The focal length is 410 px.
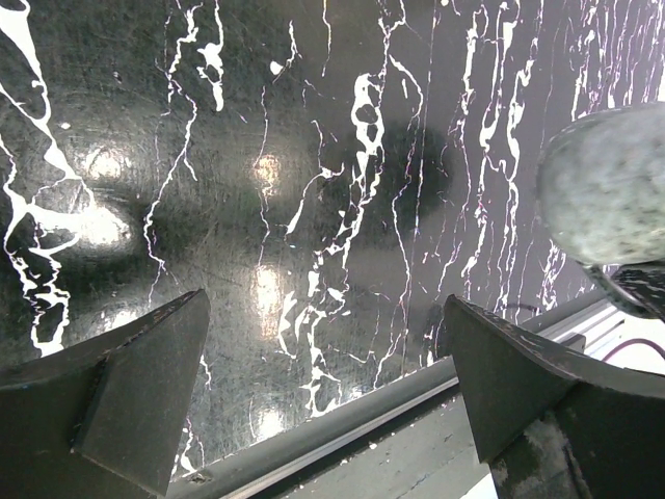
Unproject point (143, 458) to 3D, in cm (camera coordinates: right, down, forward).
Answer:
(-4.6, 5.0, 9.8)

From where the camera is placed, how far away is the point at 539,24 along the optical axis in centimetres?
32.8

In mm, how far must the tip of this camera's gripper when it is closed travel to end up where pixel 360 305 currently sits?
108

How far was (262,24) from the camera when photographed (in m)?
0.179

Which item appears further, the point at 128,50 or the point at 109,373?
the point at 128,50

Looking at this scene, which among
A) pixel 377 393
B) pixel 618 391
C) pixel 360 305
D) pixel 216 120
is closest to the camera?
pixel 618 391

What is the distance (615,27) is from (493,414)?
0.496 m

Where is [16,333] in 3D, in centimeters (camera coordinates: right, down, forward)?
(-11.4, 2.9, 14.3)

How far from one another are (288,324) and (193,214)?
0.081m

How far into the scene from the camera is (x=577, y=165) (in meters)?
0.236

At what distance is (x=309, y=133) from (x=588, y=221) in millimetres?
169

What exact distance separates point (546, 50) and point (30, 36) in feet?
1.199

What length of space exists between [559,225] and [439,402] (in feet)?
0.585

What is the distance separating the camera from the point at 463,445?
1.240 feet

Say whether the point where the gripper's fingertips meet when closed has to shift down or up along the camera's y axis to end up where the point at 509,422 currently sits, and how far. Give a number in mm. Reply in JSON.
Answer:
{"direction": "down", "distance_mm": 22}

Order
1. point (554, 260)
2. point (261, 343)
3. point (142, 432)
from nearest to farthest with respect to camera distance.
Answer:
point (142, 432) < point (261, 343) < point (554, 260)

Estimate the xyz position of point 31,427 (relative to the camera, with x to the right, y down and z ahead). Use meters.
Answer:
(-0.046, 0.026, 0.061)

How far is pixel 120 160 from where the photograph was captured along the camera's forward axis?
0.154m

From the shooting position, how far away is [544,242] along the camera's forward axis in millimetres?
416

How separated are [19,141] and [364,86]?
161 millimetres

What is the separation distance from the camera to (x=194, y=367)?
135mm

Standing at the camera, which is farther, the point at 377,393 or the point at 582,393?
the point at 377,393

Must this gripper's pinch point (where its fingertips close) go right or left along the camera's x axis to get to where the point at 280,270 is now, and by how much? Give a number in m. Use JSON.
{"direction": "left", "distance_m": 0.026}

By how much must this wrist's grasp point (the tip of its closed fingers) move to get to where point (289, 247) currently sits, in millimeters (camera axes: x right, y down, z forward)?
(-21, -22, 63)

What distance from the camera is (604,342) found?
625 millimetres

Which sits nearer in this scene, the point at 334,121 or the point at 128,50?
the point at 128,50

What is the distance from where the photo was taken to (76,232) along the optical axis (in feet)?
0.490
